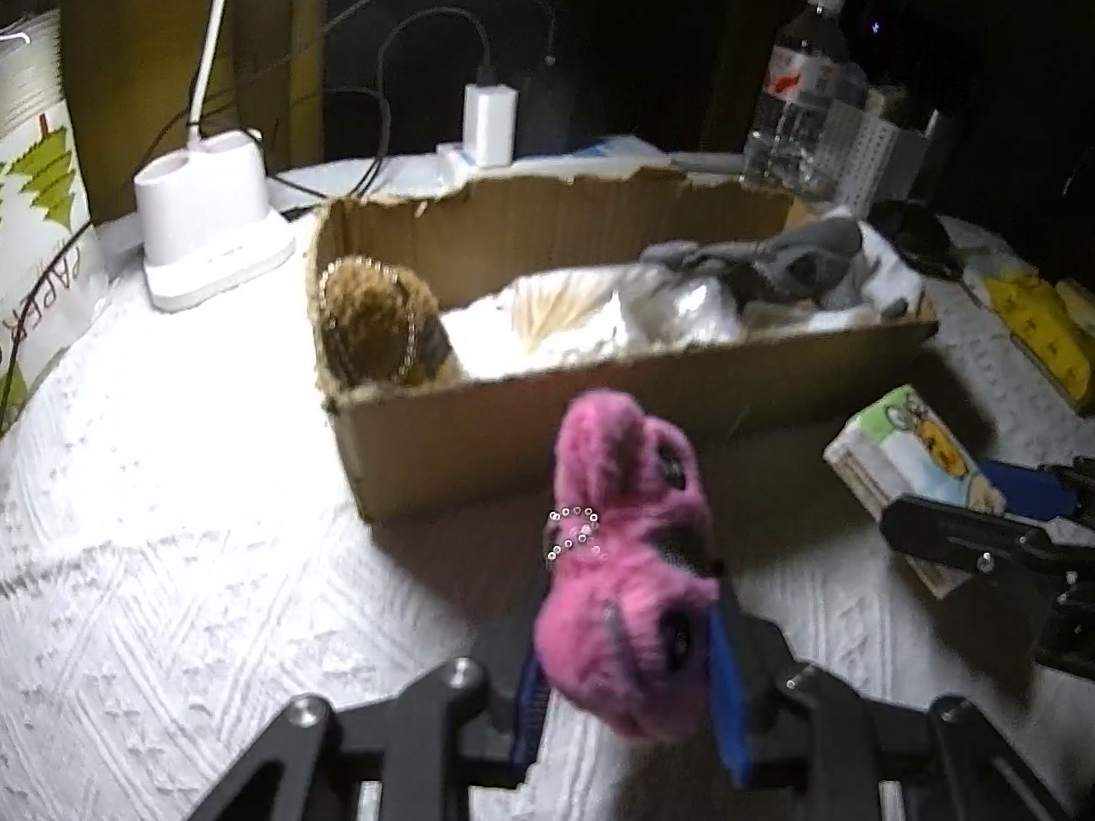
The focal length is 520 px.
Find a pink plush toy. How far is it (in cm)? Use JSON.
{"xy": [622, 640], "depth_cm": 8.5}
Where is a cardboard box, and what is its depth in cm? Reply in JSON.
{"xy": [428, 448], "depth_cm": 13.7}
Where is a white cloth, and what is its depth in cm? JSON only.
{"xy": [210, 506], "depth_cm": 14.9}
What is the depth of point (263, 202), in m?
0.256
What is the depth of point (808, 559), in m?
0.193
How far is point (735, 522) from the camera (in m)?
0.198
